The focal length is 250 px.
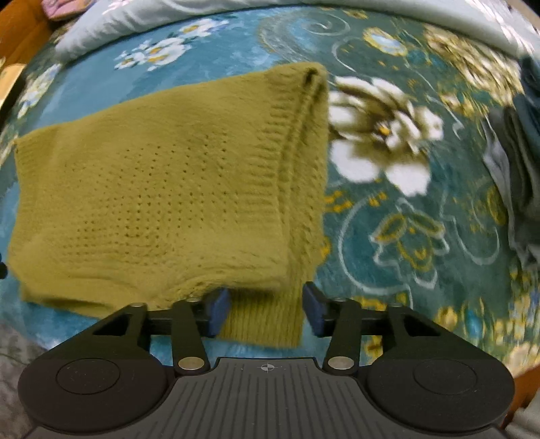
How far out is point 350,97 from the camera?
0.255 m

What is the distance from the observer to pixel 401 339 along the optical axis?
0.064 meters

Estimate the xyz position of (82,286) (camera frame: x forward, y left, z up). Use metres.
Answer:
(0.171, 0.158, -0.047)

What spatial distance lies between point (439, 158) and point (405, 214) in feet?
0.288

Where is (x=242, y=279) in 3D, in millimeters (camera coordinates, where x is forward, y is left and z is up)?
(146, 15, -28)

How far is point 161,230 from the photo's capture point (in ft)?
0.554

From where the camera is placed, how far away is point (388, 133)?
237 mm

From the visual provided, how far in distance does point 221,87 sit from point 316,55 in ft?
0.598

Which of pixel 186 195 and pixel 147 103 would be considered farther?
pixel 147 103

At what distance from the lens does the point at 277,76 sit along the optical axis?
0.179 m

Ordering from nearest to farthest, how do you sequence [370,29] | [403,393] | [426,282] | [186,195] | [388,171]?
1. [403,393]
2. [186,195]
3. [426,282]
4. [388,171]
5. [370,29]

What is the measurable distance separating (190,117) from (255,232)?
0.372ft

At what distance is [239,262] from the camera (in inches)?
5.91

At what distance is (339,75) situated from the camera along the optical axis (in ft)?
0.879

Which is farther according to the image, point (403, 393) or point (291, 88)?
point (291, 88)

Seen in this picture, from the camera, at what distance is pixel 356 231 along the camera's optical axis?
0.215 metres

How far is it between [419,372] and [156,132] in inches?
9.03
